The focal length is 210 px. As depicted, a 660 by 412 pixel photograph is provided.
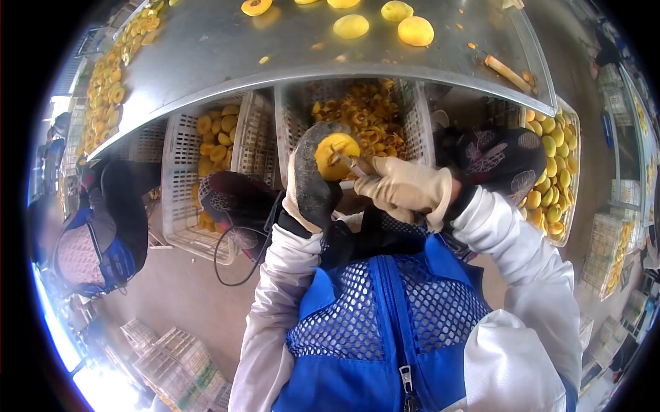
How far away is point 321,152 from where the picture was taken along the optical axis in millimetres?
272

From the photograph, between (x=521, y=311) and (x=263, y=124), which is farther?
(x=263, y=124)

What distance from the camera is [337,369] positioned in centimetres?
15.2

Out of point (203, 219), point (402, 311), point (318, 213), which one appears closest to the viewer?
point (402, 311)

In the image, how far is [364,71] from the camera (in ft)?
0.850

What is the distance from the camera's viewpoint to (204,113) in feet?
2.040

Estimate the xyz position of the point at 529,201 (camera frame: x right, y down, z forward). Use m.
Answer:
(0.538, -0.034, 0.461)

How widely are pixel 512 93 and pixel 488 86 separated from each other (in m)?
0.059

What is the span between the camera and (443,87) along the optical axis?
1.167 feet

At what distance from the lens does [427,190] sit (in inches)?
9.12

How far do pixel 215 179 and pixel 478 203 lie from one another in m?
0.462

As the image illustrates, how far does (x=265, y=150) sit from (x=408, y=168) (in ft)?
1.818

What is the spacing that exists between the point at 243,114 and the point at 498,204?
0.575 m

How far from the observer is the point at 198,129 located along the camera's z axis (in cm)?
62.2

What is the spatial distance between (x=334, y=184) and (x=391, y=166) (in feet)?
0.308

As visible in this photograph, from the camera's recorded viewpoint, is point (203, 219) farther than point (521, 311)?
Yes

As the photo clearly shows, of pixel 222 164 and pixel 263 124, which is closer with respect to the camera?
pixel 263 124

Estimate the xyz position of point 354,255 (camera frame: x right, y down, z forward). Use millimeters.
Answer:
(5, 58, 284)

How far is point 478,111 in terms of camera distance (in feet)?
2.124

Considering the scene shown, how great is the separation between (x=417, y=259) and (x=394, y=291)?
53mm

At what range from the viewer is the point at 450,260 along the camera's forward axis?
22.3cm

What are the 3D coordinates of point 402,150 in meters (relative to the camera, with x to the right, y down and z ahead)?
(0.170, -0.203, 0.648)

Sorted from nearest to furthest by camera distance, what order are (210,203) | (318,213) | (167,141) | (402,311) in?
1. (402,311)
2. (318,213)
3. (210,203)
4. (167,141)
